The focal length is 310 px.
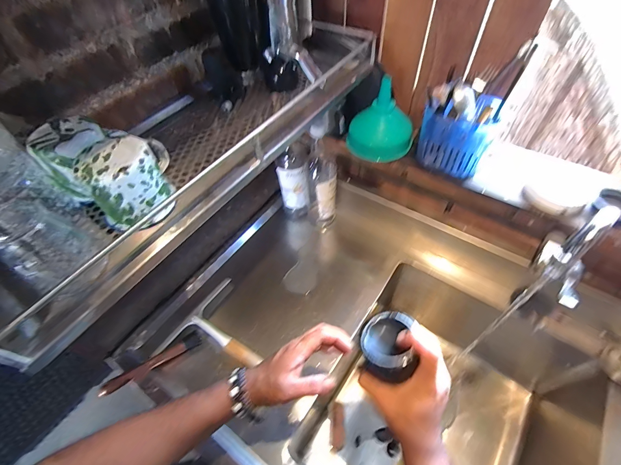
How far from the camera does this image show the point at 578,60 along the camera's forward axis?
5.707 feet

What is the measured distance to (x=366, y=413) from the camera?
2.650ft

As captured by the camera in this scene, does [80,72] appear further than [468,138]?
No

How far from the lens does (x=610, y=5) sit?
5.109 feet

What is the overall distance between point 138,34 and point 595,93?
1974mm

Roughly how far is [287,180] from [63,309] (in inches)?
21.48

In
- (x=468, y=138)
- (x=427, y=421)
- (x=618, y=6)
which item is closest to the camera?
(x=427, y=421)

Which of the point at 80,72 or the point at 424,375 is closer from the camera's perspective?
the point at 424,375

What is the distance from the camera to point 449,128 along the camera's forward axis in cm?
55.6

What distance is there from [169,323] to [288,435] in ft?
1.169

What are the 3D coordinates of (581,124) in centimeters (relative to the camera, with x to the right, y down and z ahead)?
(139.0, -55.6, 159.8)

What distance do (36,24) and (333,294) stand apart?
2.166 feet

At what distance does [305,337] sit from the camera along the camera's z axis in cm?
42.7

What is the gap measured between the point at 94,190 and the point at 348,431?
0.797m

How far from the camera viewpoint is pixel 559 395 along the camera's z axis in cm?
71.6

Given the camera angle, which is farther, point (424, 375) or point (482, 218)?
point (482, 218)

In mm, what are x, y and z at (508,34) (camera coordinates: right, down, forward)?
(324, -324, 510)

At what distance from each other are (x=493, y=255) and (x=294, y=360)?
0.524 meters

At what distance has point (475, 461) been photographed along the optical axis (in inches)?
31.69

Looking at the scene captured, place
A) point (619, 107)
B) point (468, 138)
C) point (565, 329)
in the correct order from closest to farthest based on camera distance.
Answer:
1. point (468, 138)
2. point (565, 329)
3. point (619, 107)

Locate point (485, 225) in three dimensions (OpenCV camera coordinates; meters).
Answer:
(0.381, -0.015, 0.679)

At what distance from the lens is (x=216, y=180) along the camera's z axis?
1.396ft

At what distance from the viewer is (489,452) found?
2.636 ft
